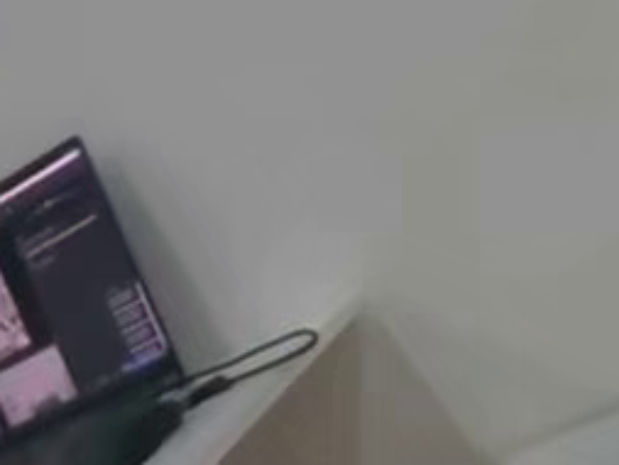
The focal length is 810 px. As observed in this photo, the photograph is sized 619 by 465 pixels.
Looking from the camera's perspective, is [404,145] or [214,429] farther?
[404,145]

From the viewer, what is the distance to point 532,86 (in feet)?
2.226

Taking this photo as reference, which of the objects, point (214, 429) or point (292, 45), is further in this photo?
point (292, 45)

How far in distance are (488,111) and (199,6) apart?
281 mm

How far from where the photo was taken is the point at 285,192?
78.9 cm

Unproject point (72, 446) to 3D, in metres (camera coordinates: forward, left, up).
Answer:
(0.575, 0.156, -0.145)

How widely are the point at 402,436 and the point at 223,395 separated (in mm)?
231

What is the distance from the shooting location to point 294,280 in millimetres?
804

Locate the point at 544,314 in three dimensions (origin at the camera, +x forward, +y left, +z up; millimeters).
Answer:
(714, -215, -74)

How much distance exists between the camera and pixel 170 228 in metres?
0.844

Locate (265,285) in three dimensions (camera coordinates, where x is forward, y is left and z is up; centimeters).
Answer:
(81.7, 4.0, -5.3)

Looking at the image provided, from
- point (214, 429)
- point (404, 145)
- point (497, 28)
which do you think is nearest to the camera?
point (214, 429)

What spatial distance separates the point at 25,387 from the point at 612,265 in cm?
61.7

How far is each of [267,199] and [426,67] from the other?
19.9 centimetres

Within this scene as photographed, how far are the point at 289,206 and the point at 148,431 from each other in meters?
0.278

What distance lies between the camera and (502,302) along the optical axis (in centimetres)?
72.7

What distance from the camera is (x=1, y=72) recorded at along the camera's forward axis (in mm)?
877

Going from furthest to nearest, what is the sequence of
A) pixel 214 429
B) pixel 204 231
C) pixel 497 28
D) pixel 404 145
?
pixel 204 231
pixel 404 145
pixel 497 28
pixel 214 429

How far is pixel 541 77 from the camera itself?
0.674 metres

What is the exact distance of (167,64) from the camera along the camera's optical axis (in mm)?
808

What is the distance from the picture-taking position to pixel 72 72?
847 millimetres

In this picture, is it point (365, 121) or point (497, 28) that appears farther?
point (365, 121)
